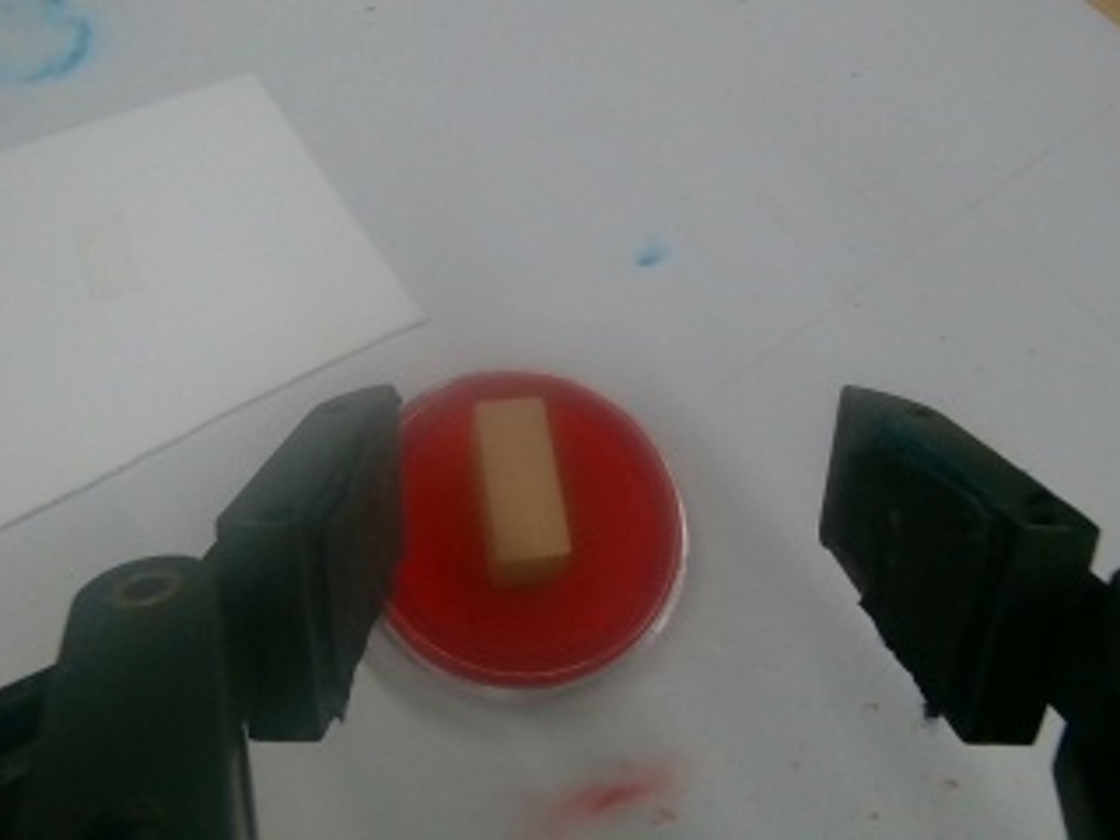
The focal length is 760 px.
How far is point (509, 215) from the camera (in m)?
0.232
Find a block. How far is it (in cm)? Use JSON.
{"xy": [519, 488], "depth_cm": 15.6}
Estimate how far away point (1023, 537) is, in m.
0.069
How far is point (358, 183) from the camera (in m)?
0.227
